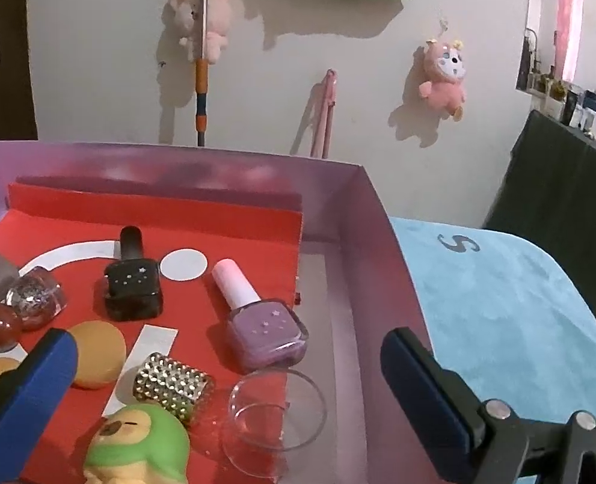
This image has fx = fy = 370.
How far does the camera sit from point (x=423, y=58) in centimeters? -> 103.4
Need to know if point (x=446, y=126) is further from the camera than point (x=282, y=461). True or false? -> true
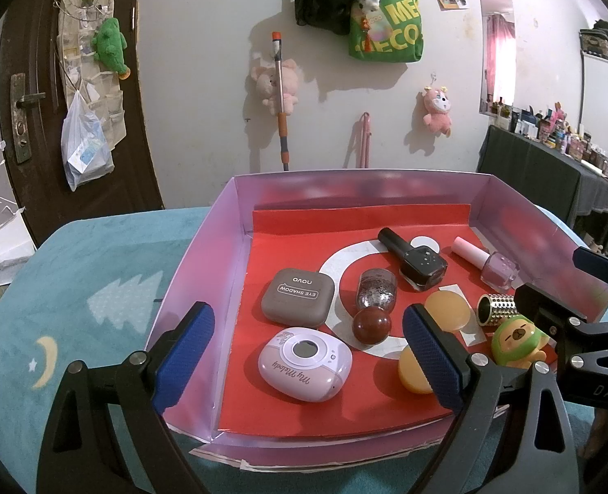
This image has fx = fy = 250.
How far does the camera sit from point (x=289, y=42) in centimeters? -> 80.4
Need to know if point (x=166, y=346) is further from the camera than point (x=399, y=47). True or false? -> false
